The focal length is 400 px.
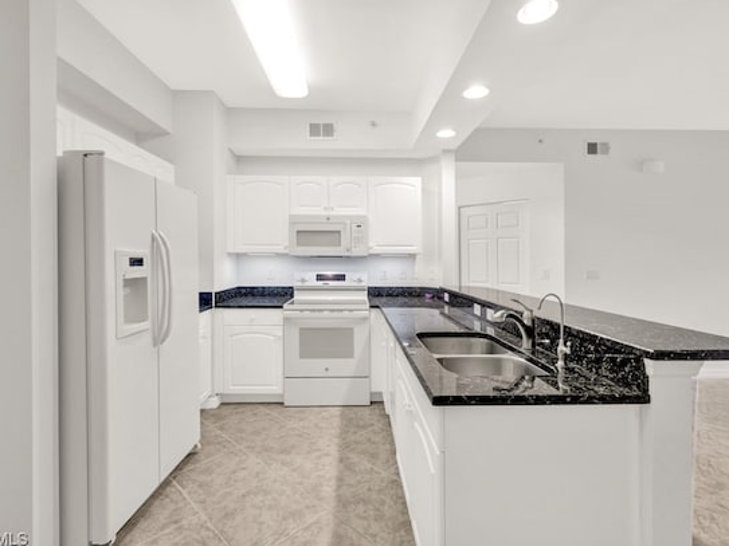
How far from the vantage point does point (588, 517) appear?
4.04 feet

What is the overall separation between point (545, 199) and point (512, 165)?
1.72ft

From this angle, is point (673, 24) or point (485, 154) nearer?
point (673, 24)

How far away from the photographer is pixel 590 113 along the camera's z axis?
3874 mm

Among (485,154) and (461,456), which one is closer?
(461,456)

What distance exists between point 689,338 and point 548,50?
1587 mm

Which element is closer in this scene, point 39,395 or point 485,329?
point 39,395

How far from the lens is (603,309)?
442cm

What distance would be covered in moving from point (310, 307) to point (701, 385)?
396 cm

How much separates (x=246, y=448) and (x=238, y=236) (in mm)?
1957

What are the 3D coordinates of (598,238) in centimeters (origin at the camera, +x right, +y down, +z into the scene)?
(255, -38, 438)

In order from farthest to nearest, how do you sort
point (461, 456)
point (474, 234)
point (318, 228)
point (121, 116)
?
point (474, 234), point (318, 228), point (121, 116), point (461, 456)

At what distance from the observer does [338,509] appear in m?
2.07

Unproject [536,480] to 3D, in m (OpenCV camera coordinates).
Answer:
(0.52, 0.63, 1.23)

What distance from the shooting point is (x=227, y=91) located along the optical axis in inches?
137

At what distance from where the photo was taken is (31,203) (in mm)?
1525

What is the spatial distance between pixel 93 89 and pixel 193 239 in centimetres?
116

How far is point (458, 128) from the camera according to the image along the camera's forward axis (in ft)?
11.0

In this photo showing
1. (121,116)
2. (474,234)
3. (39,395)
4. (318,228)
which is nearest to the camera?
(39,395)

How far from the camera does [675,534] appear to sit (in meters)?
1.19

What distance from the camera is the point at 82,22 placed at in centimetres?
232

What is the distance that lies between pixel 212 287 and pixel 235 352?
1.97 feet

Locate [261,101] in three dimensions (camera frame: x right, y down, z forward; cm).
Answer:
(-95, -159, 368)
